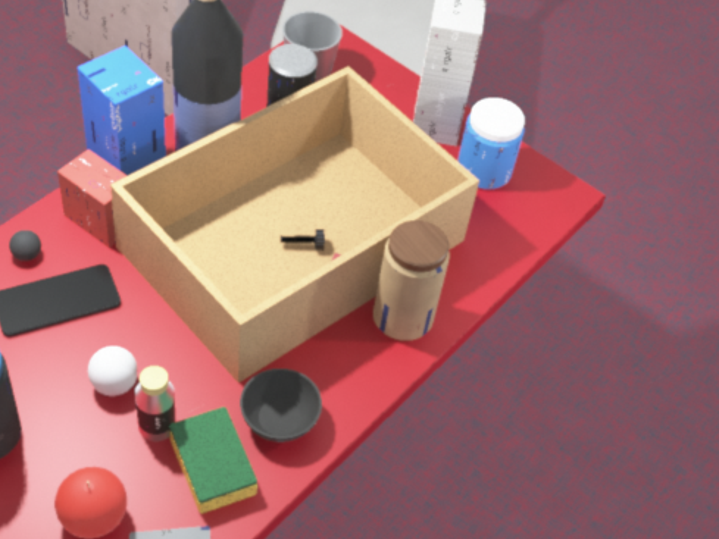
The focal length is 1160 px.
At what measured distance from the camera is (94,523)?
121.7 cm

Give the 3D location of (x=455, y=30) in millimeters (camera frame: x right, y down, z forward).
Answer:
(126, -315, 1525)

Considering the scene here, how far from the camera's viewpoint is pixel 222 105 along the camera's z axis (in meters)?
1.478

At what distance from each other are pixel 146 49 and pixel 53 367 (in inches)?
64.02

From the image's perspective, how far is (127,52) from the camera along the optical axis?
4.755 ft

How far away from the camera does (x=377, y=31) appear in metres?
2.565

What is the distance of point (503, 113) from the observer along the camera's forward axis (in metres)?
1.580

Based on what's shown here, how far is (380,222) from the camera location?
1.578m

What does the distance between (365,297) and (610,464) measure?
1.181m

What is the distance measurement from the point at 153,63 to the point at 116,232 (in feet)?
4.886

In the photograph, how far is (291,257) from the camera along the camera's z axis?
1.525 m

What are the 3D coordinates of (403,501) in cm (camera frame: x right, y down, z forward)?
(9.0, 47.2, 236.8)

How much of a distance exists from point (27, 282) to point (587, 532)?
1.367 metres

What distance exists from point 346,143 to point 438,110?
0.461 ft

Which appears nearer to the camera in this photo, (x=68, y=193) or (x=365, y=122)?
(x=68, y=193)

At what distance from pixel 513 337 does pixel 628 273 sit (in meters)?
0.365

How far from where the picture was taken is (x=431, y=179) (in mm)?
1549

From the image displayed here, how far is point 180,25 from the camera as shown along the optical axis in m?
1.412

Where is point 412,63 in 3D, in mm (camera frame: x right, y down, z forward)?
(115, -445, 2510)
